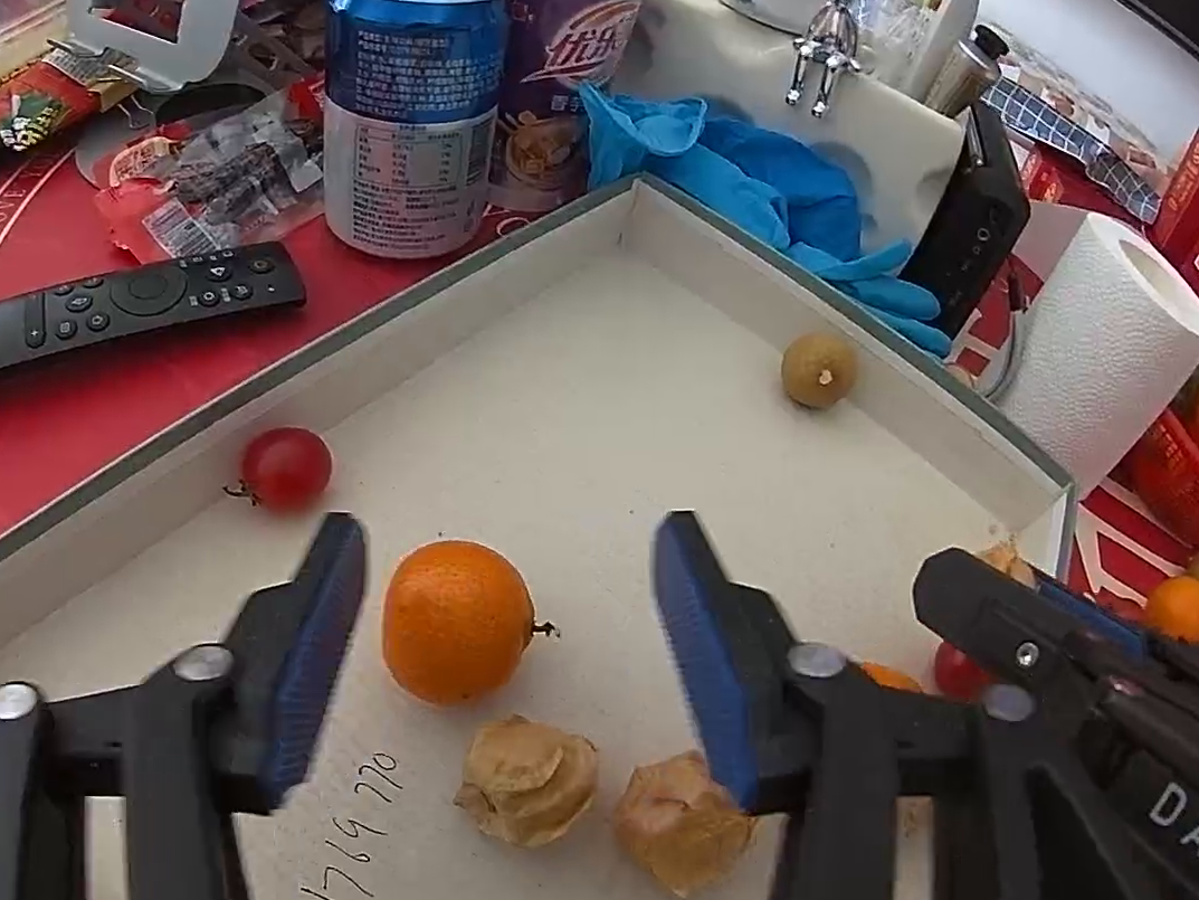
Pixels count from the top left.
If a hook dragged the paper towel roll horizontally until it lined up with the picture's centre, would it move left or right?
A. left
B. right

A

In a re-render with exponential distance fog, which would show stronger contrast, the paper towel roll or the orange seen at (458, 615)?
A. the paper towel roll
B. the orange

B

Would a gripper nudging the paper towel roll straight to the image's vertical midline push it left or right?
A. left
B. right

A

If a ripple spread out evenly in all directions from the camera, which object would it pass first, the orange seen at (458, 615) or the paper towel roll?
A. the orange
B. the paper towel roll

A

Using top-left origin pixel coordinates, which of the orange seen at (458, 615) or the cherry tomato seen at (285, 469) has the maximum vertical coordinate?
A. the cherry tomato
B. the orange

B

